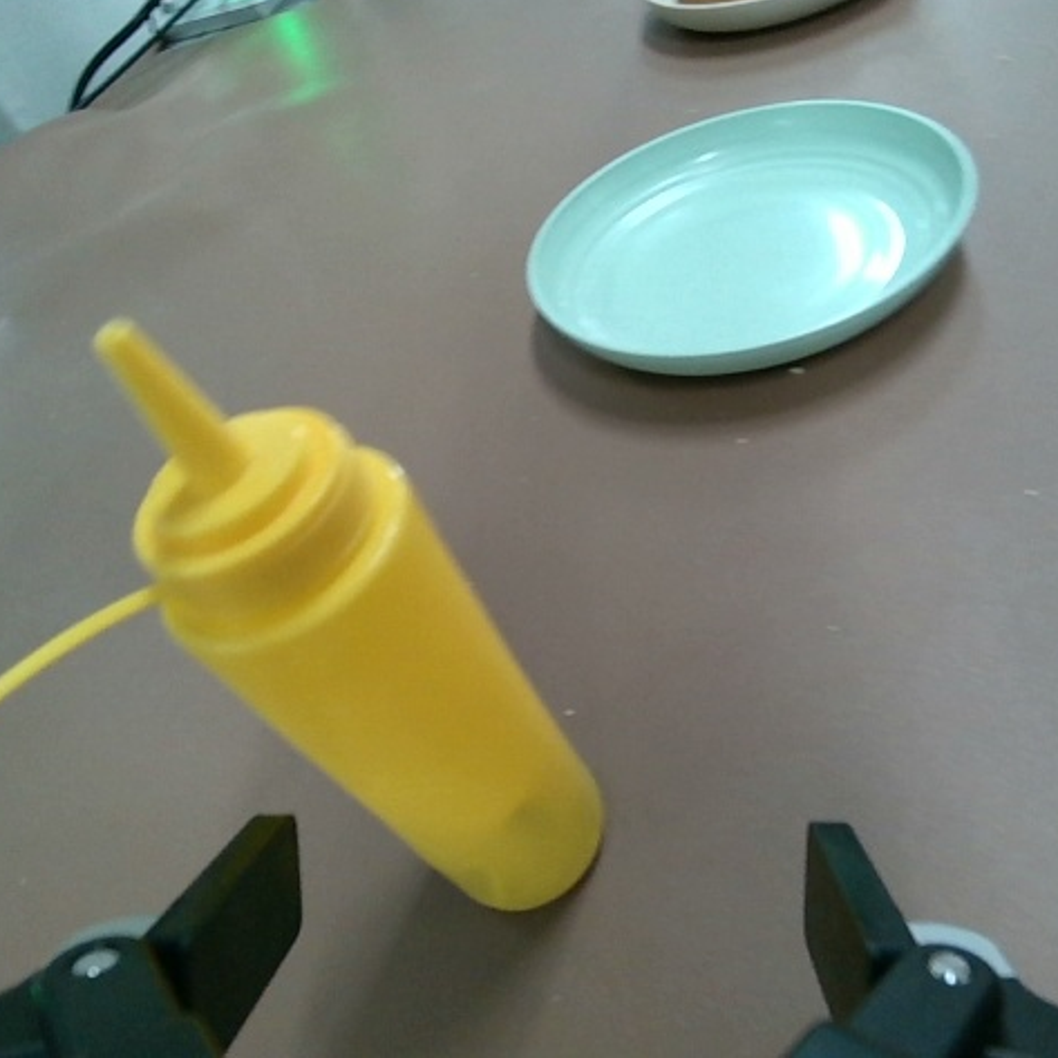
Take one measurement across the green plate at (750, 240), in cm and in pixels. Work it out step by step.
True size ≈ 19.6 cm
Edge pixels: (530, 295), (975, 183)
Size in pixels = √((975 − 530)² + (295 − 183)²) = 459 px
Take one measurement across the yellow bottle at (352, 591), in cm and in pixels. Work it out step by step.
True size ≈ 4.6 cm
Edge pixels: (251, 704), (424, 511)
Size in pixels = √((424 − 251)² + (704 − 511)²) = 259 px
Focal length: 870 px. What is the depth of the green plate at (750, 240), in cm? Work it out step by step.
Distance from the camera = focal length × true size ÷ size in pixels = 870 × 19.6 ÷ 459 = 37.2 cm
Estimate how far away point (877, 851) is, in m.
0.222
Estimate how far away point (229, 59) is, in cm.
89.6
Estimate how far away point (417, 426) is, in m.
0.395
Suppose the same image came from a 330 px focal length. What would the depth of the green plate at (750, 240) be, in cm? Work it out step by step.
Distance from the camera = focal length × true size ÷ size in pixels = 330 × 19.6 ÷ 459 = 14.1 cm
